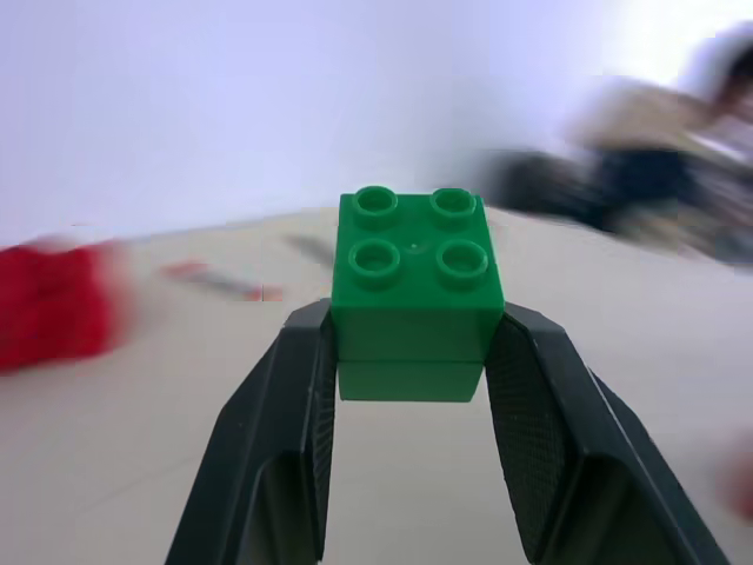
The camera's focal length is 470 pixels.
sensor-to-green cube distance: 8.7 cm
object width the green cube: 3.2 cm
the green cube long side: 4.7 cm
